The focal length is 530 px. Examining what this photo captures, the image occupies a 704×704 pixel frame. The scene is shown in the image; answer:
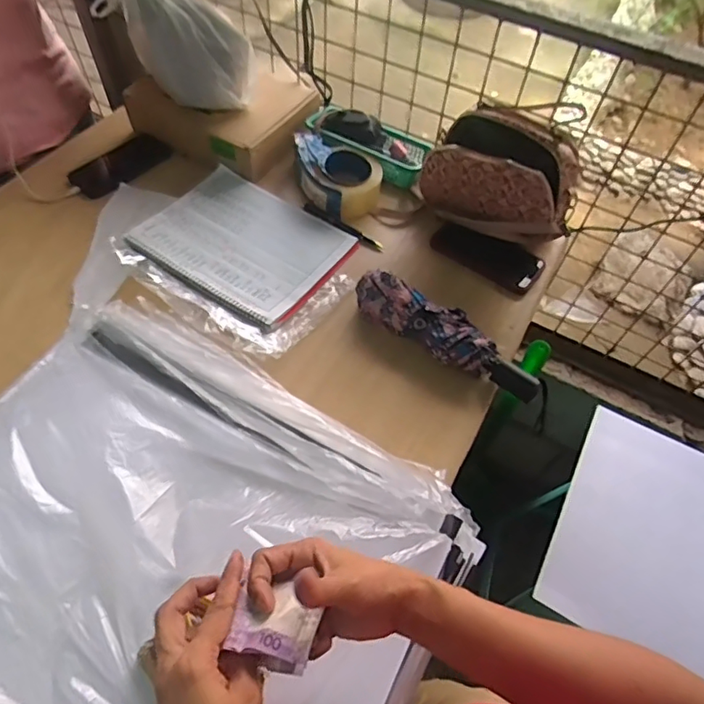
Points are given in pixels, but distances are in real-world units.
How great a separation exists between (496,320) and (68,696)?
66.5cm

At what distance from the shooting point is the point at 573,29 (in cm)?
68.5

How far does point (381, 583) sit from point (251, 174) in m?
0.73

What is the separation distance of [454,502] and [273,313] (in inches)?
13.93

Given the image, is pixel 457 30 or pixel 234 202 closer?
pixel 457 30

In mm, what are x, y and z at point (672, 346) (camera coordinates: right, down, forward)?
(1377, -23, 2297)

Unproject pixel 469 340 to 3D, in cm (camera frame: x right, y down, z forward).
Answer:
(15.1, -1.4, 68.5)

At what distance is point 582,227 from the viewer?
916 millimetres

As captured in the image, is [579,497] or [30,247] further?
[579,497]

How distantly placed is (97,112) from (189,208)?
62.9 cm

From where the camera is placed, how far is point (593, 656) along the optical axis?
1.206 ft

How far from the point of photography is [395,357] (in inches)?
29.08

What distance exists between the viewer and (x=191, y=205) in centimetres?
88.3

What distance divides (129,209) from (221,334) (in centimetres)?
32.9

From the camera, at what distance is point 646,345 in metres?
1.08

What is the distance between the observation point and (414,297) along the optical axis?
72.1 centimetres

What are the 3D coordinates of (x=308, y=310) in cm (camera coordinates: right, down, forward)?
(-6.2, -6.0, 76.6)

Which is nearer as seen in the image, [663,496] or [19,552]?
[19,552]

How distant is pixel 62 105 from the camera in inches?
43.31

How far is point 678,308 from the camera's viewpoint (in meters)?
2.42

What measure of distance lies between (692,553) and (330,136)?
959 millimetres

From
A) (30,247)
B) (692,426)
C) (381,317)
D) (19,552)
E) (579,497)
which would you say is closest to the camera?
(19,552)

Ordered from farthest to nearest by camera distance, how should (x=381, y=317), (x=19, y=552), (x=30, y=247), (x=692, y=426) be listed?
(x=692, y=426)
(x=30, y=247)
(x=381, y=317)
(x=19, y=552)
